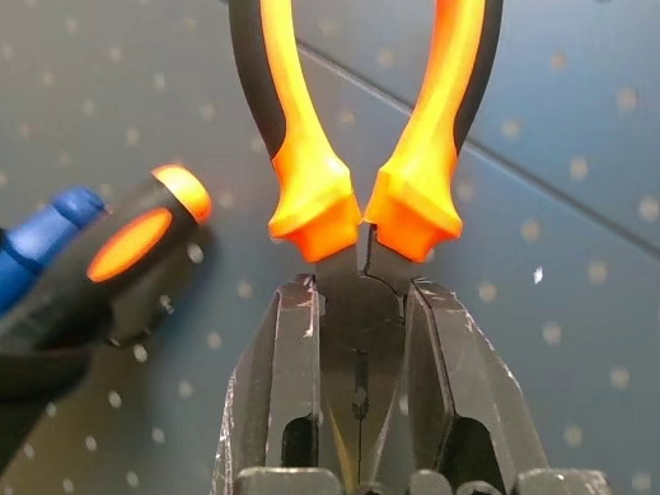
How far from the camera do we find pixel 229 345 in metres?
0.191

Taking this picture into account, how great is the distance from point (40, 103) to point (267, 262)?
4.83 inches

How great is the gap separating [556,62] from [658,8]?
3.2 cm

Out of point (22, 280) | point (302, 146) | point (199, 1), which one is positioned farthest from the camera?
point (199, 1)

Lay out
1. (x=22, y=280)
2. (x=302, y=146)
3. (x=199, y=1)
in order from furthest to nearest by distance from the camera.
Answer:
(x=199, y=1) → (x=22, y=280) → (x=302, y=146)

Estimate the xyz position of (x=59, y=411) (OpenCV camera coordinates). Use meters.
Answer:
(-0.120, 0.072, 0.215)

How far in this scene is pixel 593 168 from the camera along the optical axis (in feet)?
0.535

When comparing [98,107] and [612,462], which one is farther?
[98,107]

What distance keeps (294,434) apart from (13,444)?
0.351ft

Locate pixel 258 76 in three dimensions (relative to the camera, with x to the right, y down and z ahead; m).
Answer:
(-0.014, -0.034, 0.100)

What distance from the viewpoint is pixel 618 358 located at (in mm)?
161

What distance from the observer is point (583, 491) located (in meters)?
0.062

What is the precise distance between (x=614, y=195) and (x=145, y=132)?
0.561 ft

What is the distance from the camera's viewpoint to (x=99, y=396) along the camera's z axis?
0.209m

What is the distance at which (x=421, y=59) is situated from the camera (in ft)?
0.577

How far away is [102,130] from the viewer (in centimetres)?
20.4

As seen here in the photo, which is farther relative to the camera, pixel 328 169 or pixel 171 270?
pixel 171 270

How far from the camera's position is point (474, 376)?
3.49 inches

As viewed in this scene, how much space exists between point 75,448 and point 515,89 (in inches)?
8.93

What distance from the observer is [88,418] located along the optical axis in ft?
0.691

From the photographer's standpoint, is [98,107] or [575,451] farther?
[98,107]

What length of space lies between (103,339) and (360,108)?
114mm

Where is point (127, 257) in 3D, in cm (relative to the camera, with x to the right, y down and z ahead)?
(-6.4, 0.3, 15.6)
